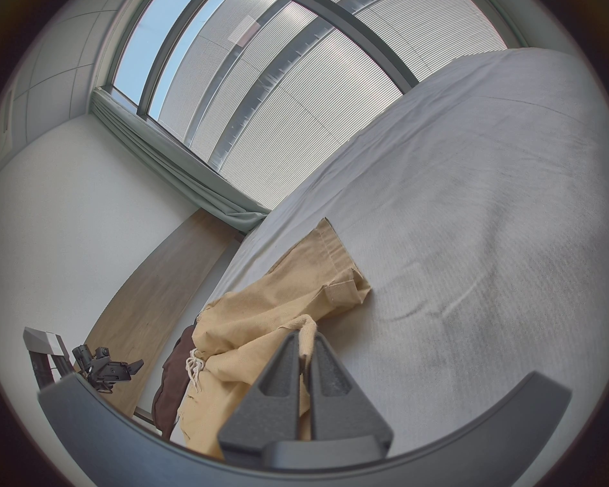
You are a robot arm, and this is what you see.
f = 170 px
Q1. When you look at this photo, can you tell me which of the two, the spot at pixel 283,210 or the spot at pixel 383,167, is positioned farther away from the camera that took it?
A1. spot at pixel 283,210

Q2. Give me the range from the camera to the spot at pixel 309,245. Answer in cm. Just the number.
A2. 28.8

Q3. Compute the depth of the spot at pixel 202,227 in camera coordinates. Answer in cm. Just the number.
A3. 118.1

Q4. hey which is further back, the spot at pixel 169,217 or the spot at pixel 334,185
A4. spot at pixel 169,217

Q5. Please estimate how far the spot at pixel 283,210 lies from the spot at pixel 202,227. Answer in cm. Just the number.
A5. 76.5

Q6. Compute the norm of the vector from the spot at pixel 334,185 to the spot at pixel 383,167. Answer in cm. Just the number.
A6. 17.0

Q7. Distance, the spot at pixel 277,212 to the spot at pixel 169,217? Answer in cm. Just the number.
A7. 87.2

